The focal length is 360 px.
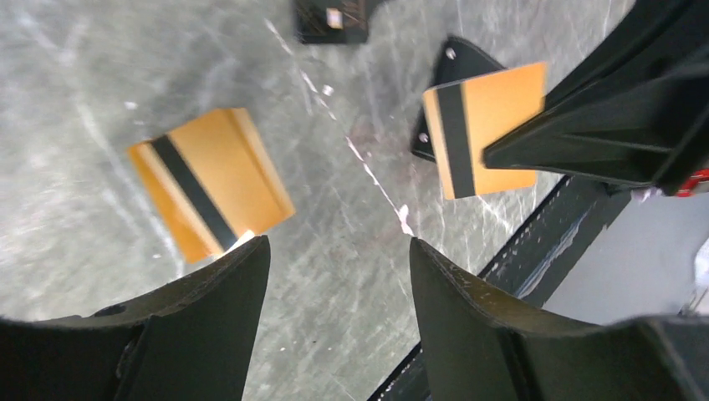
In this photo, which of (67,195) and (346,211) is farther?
(346,211)

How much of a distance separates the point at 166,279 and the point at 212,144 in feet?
0.316

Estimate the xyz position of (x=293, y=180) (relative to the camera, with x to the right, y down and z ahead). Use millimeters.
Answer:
(-45, -16, 270)

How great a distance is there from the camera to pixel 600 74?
6.29 inches

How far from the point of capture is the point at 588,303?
51.9cm

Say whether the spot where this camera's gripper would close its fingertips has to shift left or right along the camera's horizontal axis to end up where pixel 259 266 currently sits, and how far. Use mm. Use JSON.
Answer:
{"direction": "left", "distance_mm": 28}

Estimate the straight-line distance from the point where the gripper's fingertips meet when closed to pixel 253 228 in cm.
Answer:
12.2

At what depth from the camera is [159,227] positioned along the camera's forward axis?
0.232 meters

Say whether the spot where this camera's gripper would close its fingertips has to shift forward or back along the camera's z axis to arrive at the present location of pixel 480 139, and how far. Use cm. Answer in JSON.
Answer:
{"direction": "forward", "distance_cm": 3.8}

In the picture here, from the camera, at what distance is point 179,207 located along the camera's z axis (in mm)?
231

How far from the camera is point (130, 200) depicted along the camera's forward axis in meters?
0.221

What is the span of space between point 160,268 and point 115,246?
1.18 inches

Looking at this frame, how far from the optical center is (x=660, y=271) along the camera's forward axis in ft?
2.048

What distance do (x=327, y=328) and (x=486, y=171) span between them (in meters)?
0.194

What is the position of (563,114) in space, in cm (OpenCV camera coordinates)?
(9.7, -4.1, 16.5)

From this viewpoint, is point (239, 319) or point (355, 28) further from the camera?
point (355, 28)

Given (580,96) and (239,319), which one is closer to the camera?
(239,319)

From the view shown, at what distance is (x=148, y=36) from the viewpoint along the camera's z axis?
209 millimetres

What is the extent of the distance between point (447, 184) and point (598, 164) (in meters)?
0.076

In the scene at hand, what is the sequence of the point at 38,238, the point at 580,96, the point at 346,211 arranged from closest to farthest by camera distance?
the point at 580,96 → the point at 38,238 → the point at 346,211

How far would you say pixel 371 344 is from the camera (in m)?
0.341

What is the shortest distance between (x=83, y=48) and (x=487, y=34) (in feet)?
1.021

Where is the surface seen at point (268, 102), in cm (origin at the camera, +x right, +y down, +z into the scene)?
(-5.9, -6.9, 24.9)

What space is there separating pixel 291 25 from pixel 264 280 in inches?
7.26

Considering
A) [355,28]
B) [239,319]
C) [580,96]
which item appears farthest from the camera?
[355,28]

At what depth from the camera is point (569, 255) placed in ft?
1.527

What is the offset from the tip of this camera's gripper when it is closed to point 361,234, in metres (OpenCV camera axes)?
(0.013, 0.010, 0.160)
